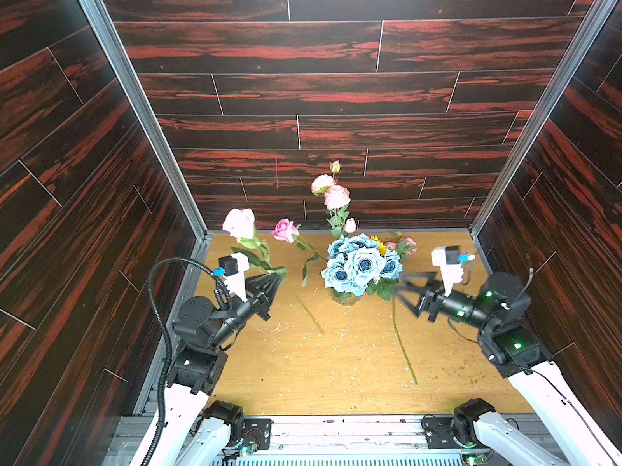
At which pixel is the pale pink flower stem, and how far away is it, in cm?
(404, 247), 108.6 cm
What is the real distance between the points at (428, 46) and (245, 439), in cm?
111.5
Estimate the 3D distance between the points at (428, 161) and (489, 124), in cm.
20.0
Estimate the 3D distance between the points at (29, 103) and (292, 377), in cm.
85.6
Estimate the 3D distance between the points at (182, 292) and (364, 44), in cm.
99.8
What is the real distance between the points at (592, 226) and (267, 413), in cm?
97.0
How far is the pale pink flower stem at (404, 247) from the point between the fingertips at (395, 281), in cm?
49.8
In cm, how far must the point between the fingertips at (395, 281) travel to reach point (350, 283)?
10.4
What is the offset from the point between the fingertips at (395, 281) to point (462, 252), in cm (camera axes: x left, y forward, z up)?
-10.9, -7.7, 6.2
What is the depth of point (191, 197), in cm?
111.7
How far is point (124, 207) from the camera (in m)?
0.794
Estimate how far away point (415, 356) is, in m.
0.886
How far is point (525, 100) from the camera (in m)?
0.846
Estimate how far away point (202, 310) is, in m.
0.482
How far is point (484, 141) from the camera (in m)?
0.943
